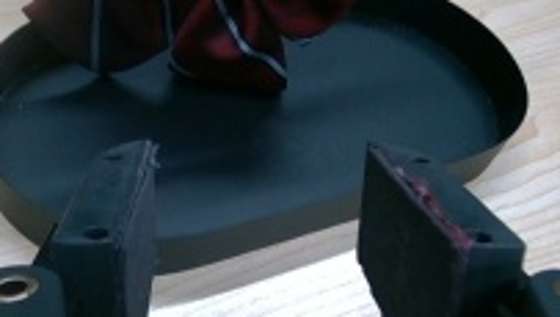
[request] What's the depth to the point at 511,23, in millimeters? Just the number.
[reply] 452
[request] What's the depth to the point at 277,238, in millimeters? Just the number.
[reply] 269
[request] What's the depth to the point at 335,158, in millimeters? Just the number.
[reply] 316
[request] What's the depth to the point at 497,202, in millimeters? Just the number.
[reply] 326
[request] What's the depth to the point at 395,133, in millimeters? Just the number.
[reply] 340
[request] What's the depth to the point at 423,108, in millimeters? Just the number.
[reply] 361
